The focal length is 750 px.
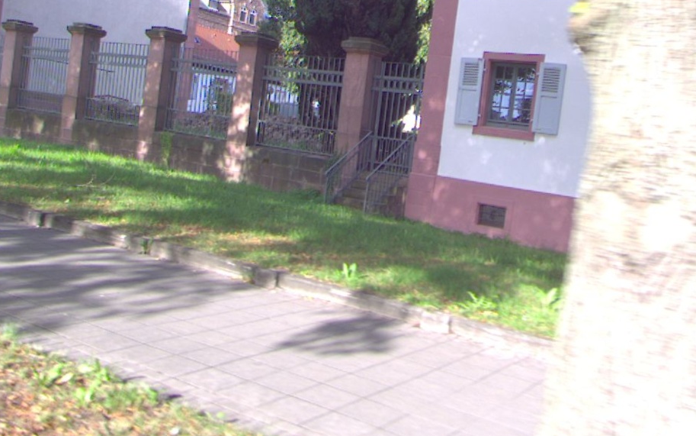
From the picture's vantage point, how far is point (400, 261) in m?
8.40

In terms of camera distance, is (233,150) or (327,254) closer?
(327,254)

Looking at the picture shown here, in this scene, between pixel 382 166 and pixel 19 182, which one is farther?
pixel 382 166

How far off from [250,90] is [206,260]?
39.4 ft

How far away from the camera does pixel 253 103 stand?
750 inches

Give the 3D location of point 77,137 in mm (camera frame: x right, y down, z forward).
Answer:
(-8085, -2343, 22824)

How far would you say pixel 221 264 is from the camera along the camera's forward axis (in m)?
7.49

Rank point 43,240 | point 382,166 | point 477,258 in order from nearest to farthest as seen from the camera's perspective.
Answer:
point 43,240 < point 477,258 < point 382,166

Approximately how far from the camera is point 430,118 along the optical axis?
53.2 feet

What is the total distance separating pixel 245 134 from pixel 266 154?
2.89 ft

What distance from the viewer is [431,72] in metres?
16.2

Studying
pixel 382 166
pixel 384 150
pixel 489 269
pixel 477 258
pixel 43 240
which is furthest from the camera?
pixel 384 150

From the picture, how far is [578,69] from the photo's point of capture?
14.4m

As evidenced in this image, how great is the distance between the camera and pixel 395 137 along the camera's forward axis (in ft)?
63.3

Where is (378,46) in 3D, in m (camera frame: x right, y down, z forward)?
(0.70, -3.78, 16.98)

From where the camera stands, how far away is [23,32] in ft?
81.2

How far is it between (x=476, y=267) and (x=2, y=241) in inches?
200

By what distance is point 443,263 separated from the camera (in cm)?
858

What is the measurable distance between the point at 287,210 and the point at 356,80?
574 centimetres

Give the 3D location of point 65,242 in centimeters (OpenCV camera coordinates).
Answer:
(-300, 24, 822)

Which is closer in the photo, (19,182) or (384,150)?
(19,182)

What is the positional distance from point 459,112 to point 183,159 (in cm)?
825

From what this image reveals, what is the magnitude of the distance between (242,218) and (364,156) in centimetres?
744
